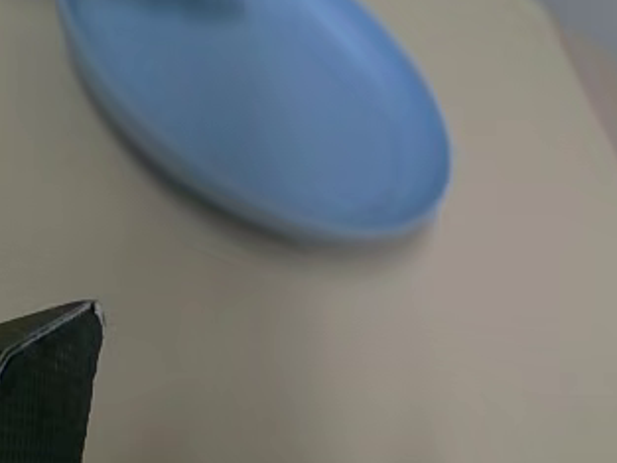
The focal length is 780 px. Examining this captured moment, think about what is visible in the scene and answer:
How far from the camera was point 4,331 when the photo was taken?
0.08 meters

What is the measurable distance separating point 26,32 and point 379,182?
156 mm

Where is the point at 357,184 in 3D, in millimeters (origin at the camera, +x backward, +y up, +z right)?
(-339, 20, 21)

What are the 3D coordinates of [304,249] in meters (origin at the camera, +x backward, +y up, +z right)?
(-0.304, -0.007, -0.002)

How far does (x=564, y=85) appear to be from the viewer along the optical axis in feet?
2.02

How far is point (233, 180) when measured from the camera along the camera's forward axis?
29.5 cm

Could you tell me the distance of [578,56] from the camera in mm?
681

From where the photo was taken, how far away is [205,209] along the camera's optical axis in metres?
0.28

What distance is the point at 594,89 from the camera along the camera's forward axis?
25.77 inches

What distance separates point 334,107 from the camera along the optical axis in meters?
0.37

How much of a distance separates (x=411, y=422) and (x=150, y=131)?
138 mm

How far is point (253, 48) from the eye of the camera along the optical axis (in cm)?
35.7

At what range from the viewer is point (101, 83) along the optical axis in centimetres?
27.2

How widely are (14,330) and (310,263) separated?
8.67 inches

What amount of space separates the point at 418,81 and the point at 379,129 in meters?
0.05

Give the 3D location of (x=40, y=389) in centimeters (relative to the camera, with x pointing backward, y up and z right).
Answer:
(-7.8, -1.6, -2.7)
